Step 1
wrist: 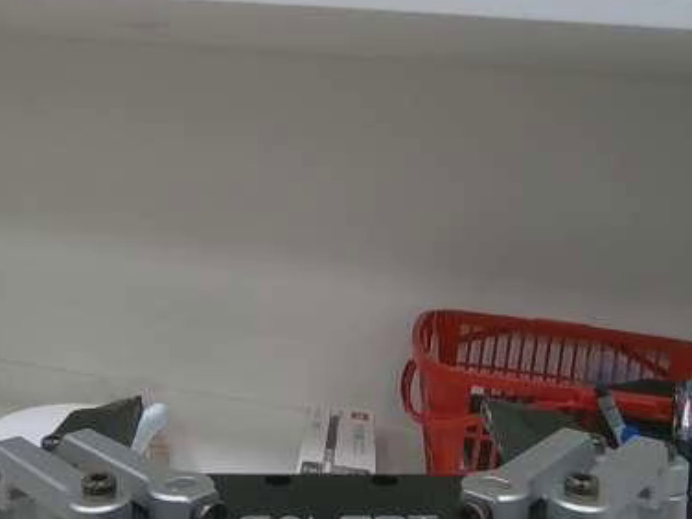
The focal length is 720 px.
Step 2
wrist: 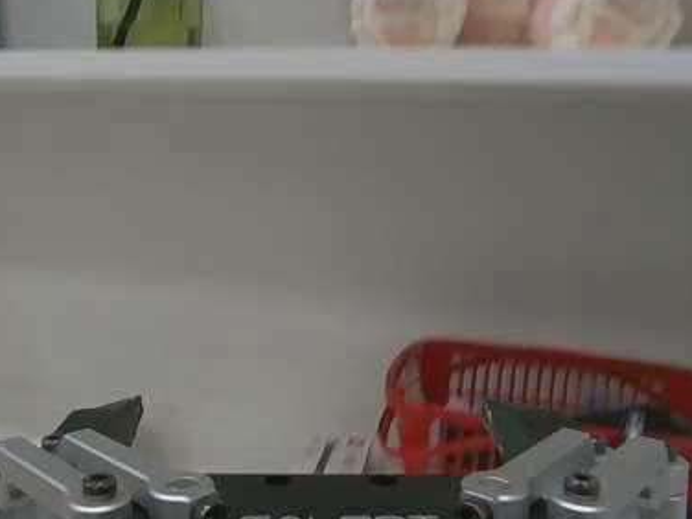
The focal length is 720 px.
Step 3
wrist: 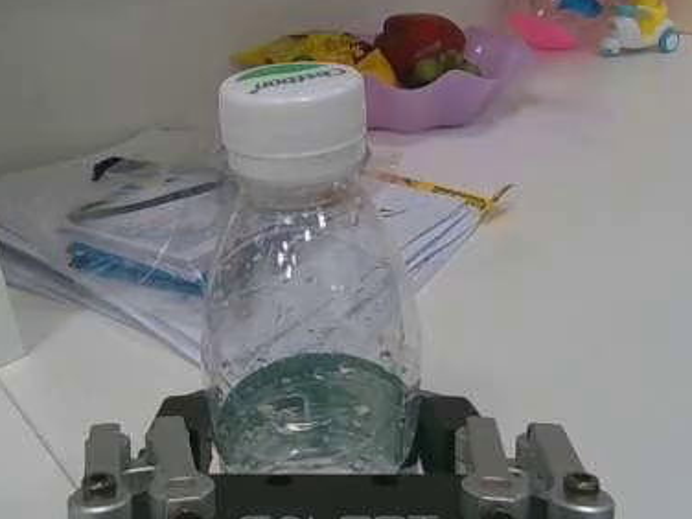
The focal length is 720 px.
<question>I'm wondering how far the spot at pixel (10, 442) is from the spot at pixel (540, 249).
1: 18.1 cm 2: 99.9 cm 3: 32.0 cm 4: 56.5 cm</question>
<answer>3: 32.0 cm</answer>
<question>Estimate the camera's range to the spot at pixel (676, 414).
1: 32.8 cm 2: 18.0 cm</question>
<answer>1: 32.8 cm</answer>
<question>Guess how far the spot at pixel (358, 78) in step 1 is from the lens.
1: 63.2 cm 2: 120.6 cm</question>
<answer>1: 63.2 cm</answer>
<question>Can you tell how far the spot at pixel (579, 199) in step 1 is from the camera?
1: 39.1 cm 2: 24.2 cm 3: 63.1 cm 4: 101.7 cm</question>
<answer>3: 63.1 cm</answer>
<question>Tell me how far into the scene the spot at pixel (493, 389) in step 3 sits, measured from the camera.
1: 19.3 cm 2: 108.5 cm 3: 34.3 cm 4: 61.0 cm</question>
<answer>3: 34.3 cm</answer>
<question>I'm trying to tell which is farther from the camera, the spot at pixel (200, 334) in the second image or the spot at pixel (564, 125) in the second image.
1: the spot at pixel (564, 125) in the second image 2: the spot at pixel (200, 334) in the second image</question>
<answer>2: the spot at pixel (200, 334) in the second image</answer>
